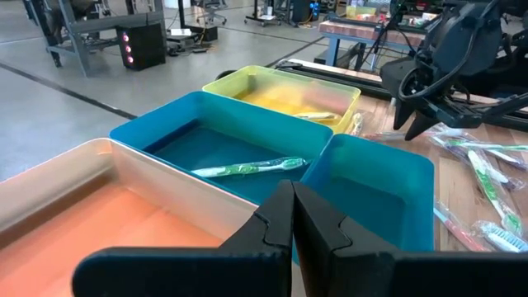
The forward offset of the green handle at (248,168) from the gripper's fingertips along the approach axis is 26 cm.
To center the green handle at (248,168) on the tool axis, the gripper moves 4 cm left and 10 cm down.
